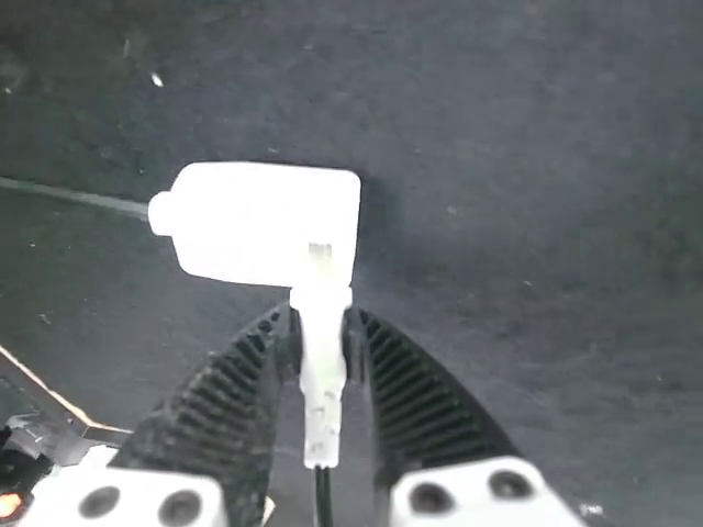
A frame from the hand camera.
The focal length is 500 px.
**Question:** how far away is the small white two-prong plug at <320, 379> from the point at <605, 215>
**Answer:** 88 mm.

**Question:** camera to the point at <37, 468> longer than camera to the point at <289, 19>?
**Answer:** Yes.

**Question:** What distance separates the point at <176, 403> from the white outlet socket at <265, 225>?
**Answer:** 54 mm.

**Question:** Is the point at <671, 325> or the small white two-prong plug at <320, 379> the nearer one?
**Answer:** The small white two-prong plug at <320, 379>.

